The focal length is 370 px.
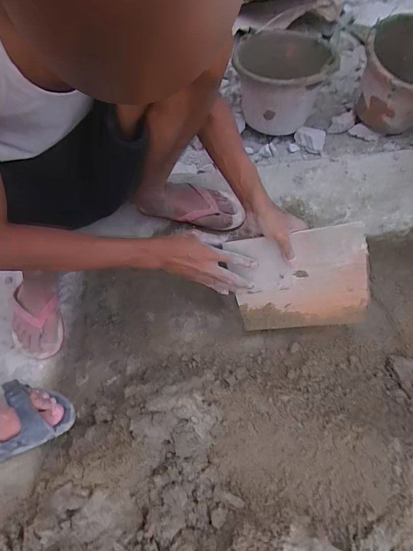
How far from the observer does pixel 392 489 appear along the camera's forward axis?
1.771 feet

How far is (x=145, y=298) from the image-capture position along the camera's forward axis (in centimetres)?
85.1

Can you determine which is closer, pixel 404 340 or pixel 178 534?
pixel 178 534

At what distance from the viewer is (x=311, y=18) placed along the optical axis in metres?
1.149

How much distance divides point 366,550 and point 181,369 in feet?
1.342

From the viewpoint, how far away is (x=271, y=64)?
101.1 centimetres

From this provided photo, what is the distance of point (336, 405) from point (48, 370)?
538 mm

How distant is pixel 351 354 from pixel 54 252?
0.575 meters

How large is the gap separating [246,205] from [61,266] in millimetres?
325

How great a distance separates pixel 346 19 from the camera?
1238mm

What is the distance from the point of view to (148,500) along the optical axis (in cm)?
59.9

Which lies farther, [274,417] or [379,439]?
[274,417]

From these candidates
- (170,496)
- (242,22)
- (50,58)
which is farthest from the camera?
(242,22)

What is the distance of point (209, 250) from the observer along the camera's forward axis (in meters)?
0.638

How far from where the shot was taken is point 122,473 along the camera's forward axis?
0.582m

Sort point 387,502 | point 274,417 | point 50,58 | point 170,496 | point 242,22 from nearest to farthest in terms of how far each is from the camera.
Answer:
point 50,58 < point 387,502 < point 170,496 < point 274,417 < point 242,22

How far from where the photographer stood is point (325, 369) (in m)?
0.720

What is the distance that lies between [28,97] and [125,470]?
548 millimetres

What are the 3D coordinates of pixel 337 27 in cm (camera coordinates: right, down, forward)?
(42.1, -80.0, 119.3)

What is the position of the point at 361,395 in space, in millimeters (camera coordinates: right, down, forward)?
(281, 218, 673)

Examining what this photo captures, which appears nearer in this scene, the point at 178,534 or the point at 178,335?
the point at 178,534

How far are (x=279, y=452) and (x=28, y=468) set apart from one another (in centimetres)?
42.7

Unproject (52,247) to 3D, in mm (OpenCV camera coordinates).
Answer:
(-219, -39, 525)
